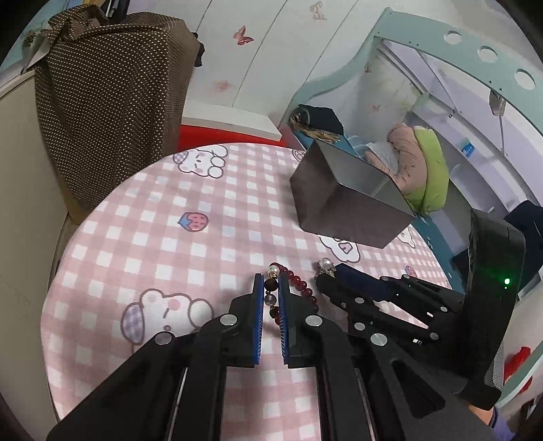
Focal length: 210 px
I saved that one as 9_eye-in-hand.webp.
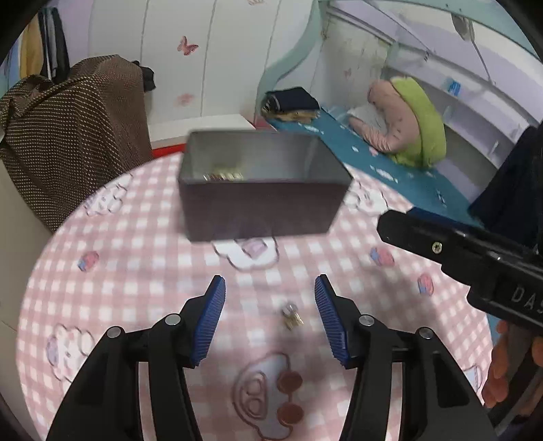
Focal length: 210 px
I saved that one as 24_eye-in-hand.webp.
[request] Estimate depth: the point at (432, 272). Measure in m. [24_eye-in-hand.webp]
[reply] approx. 0.200 meters
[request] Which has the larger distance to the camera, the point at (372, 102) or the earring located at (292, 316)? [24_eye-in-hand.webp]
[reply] the point at (372, 102)
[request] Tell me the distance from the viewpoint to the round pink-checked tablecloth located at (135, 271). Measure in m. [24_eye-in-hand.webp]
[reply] approx. 0.153 meters
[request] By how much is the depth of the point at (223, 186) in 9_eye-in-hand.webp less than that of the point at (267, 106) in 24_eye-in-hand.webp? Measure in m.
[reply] 0.999 meters
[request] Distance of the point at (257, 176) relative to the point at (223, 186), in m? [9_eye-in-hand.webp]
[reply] approx. 0.053 meters
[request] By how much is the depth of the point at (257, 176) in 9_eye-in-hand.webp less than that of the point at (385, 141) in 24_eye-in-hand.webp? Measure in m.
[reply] 0.874 meters
